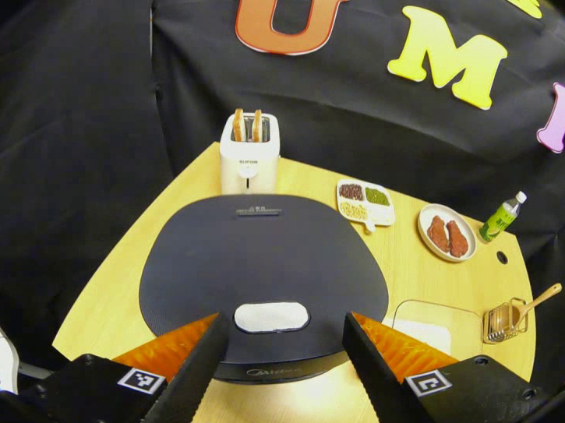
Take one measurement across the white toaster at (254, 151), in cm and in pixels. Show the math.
Real size ≈ 11.6 cm
Edges: (219, 151), (279, 151)
Apparent size = 279 − 219 = 60 px
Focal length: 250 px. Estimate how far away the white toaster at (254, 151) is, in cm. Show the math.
Depth = focal length × real size ÷ apparent size = 250 × 11.6 ÷ 60 = 48.3 cm
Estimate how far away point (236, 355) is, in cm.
13.2
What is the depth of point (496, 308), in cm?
37.0
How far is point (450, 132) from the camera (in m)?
0.595
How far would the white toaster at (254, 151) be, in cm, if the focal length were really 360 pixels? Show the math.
Depth = focal length × real size ÷ apparent size = 360 × 11.6 ÷ 60 = 69.6 cm
